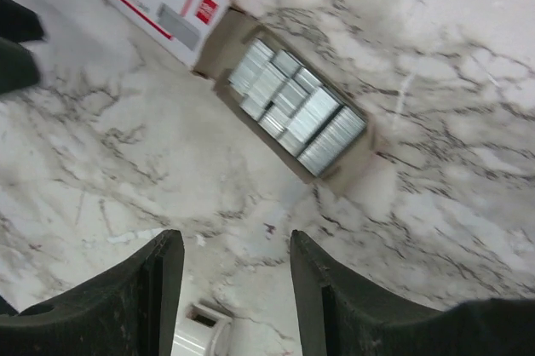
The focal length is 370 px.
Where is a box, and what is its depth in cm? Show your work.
Pixel: (207, 32)
Edge pixels: (218, 96), (276, 35)
Size in pixels = √((276 − 218)² + (96 − 35)²) = 84 px
Actual size ≈ 4.1 cm
Distance = focal length × actual size / size in pixels = 370 × 4.1 / 84 = 18.1 cm
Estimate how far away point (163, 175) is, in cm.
22.3
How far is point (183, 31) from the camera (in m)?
0.177
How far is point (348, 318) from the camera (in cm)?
6.2
